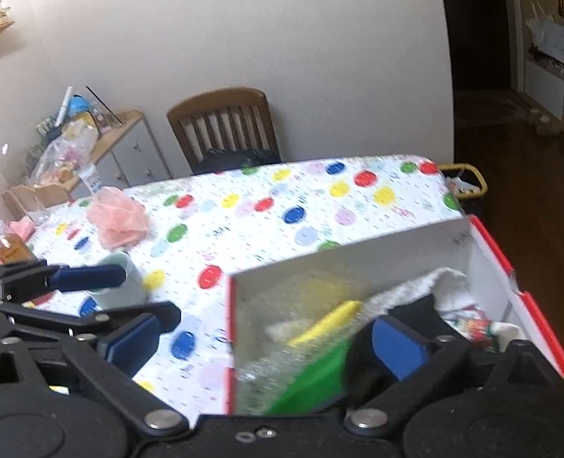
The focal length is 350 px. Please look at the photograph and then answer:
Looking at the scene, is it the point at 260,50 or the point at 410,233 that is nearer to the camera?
the point at 410,233

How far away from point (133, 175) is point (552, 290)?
1.697m

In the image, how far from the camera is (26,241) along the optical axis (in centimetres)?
78.8

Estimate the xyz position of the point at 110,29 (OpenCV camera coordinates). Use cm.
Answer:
(-67.3, -80.1, 110.5)

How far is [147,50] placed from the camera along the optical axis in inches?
45.86

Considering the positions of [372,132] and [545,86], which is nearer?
[372,132]

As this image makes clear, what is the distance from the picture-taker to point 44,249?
0.723 metres

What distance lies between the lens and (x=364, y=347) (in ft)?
0.906

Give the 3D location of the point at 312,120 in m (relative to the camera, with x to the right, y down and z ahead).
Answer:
(0.120, -0.422, 1.310)

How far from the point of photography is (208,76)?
4.032 ft

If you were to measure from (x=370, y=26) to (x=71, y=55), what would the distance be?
121.5cm

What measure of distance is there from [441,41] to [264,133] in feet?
2.504

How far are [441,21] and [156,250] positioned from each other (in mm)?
1178

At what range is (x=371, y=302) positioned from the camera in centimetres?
37.0

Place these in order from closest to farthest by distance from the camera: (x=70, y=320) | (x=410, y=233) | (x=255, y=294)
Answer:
(x=70, y=320) < (x=410, y=233) < (x=255, y=294)

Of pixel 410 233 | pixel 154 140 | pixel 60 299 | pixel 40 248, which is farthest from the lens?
pixel 154 140

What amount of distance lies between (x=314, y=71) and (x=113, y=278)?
3.800 ft

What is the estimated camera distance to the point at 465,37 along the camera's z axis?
2164 millimetres

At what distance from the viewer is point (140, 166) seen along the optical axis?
130.2 cm

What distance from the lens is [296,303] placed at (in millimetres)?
379

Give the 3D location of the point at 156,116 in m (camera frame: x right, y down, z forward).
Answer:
(-0.523, -0.476, 1.350)

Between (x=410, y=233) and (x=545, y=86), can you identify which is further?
(x=545, y=86)

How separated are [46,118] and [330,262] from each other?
1390 millimetres
